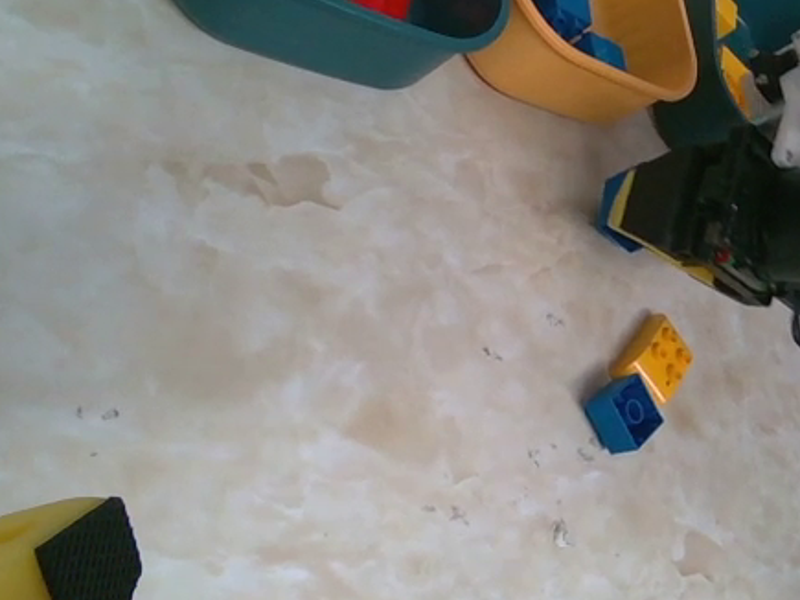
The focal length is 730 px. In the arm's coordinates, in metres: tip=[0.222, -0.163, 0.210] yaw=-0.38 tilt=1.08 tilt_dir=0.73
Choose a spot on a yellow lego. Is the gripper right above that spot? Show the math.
Yellow lego: at (655, 352)
Spot straight below the gripper: (93, 585)
Offset right in the picture ≈ 0.266 m
Offset up in the picture ≈ 0.134 m
Picture right, in the arm's axes = (cos(yaw), sin(yaw)) = (cos(-0.38), sin(-0.38)) = (0.929, -0.371)
Picture up, in the arm's axes = (-sin(yaw), cos(yaw)) = (0.371, 0.929)
Move = offset right × picture right + offset up × picture up = 0.266 × (0.929, -0.371) + 0.134 × (0.371, 0.929) = (0.297, 0.026) m
Goal = tip + move = (0.222, -0.163) + (0.297, 0.026) = (0.519, -0.137) m
Distance to move = √(0.297² + 0.026²) = 0.298 m
Lined up (within 0.02 m)? 0.298 ≥ 0.02, so no
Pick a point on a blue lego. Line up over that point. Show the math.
Blue lego: at (624, 415)
Spot straight below the gripper: (93, 585)
Offset right in the picture ≈ 0.235 m
Offset up in the picture ≈ 0.093 m
Picture right, in the arm's axes = (cos(yaw), sin(yaw)) = (cos(-0.38), sin(-0.38)) = (0.929, -0.371)
Picture up, in the arm's axes = (-sin(yaw), cos(yaw)) = (0.371, 0.929)
Move = offset right × picture right + offset up × picture up = 0.235 × (0.929, -0.371) + 0.093 × (0.371, 0.929) = (0.253, -0.001) m
Goal = tip + move = (0.222, -0.163) + (0.253, -0.001) = (0.475, -0.164) m
Distance to move = √(0.253² + (-0.001)²) = 0.253 m
Already lined up (within 0.02 m)? 0.253 ≥ 0.02, so no
